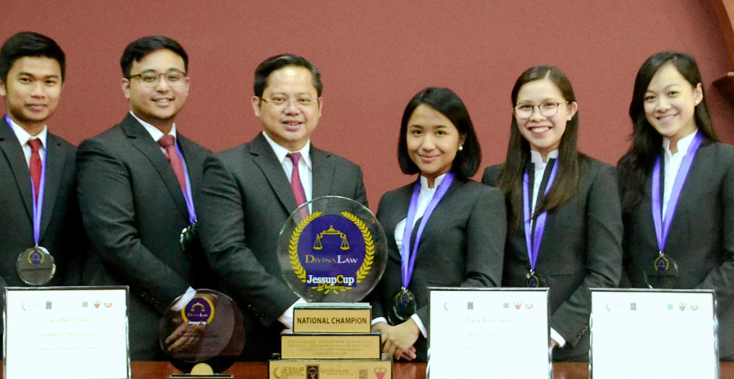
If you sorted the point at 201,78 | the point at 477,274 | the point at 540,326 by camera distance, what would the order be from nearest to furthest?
1. the point at 540,326
2. the point at 477,274
3. the point at 201,78

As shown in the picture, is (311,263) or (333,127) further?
(333,127)

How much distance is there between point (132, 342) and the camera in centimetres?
248

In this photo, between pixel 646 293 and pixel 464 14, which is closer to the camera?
pixel 646 293

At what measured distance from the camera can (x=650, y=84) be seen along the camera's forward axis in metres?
2.67

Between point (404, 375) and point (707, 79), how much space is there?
2.54 meters

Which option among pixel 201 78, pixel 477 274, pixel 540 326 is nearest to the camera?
pixel 540 326

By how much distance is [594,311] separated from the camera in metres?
1.77

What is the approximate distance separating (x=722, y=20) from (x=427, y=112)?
2027 mm

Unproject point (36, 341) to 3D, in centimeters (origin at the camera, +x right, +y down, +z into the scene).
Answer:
(-68, 31, 173)

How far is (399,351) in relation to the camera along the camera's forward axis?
7.15 ft

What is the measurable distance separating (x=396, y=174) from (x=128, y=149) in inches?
56.5

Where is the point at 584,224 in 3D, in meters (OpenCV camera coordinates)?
(0.62, 0.10, 2.45)

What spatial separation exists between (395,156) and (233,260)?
1.64 meters

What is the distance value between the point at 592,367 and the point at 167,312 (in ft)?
2.95

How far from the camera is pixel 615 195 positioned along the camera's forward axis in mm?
2474

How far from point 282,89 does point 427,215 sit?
569 millimetres

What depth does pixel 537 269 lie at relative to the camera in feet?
7.98

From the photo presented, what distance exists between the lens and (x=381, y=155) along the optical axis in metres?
3.79

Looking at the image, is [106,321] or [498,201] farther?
[498,201]

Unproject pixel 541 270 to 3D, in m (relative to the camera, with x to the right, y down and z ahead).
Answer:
(0.50, 0.23, 2.42)

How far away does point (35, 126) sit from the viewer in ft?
9.04

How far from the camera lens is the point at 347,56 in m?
3.80
